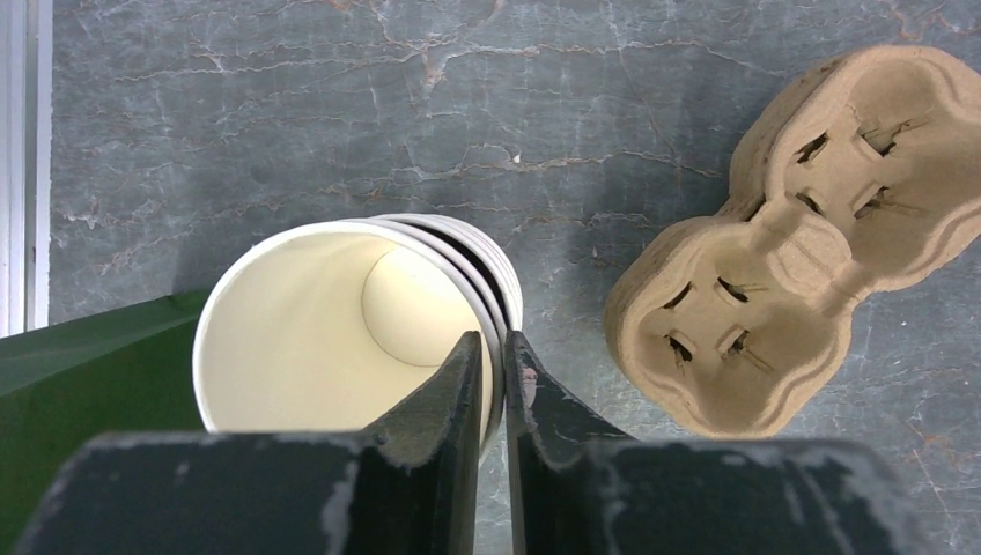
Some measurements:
Along the approach direction, how far is the brown pulp cup carrier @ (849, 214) past the fingertips in mm? 125 mm.
Lateral offset, tool tip to the brown pulp cup carrier in mm? 202 mm right.
